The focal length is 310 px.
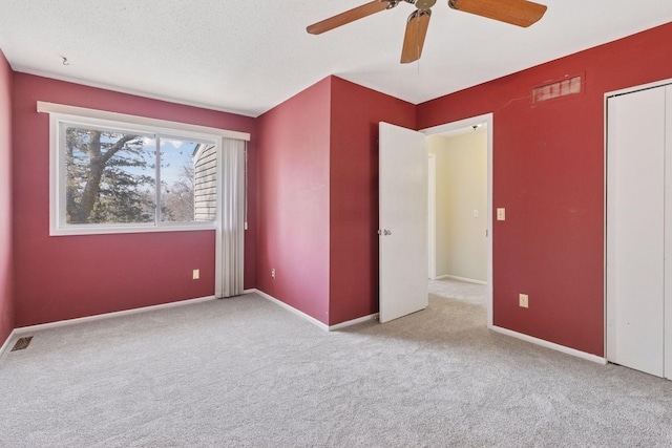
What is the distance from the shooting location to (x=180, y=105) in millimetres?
3715

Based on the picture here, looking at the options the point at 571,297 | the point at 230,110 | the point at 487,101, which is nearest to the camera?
the point at 571,297

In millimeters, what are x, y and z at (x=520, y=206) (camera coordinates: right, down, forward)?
(1628, -158, 2779)

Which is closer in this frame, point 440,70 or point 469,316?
point 440,70

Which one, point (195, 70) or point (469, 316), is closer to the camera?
point (195, 70)

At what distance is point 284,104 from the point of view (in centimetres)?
370

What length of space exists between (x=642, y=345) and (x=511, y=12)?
2.37 m

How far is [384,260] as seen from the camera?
10.4 ft

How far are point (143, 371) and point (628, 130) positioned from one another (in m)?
3.82

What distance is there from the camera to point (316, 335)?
2.87 m

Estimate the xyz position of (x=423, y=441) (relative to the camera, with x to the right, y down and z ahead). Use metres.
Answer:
(0.43, 1.06, 1.54)

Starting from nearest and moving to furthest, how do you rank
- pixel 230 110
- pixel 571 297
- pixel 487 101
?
pixel 571 297
pixel 487 101
pixel 230 110

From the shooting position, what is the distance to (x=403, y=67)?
276 centimetres

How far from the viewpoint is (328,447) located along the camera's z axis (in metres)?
1.50

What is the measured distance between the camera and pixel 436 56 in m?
2.54

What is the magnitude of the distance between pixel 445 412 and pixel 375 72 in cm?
270

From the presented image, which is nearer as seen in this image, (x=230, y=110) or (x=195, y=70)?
(x=195, y=70)

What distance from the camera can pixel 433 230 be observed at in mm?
5238

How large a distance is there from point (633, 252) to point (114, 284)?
182 inches

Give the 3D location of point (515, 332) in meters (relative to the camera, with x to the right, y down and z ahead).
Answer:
(1.61, 0.97, 2.83)

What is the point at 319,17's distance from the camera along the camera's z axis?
2.03 m

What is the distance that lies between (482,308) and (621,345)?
1.39m

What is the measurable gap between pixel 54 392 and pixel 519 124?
3949 millimetres
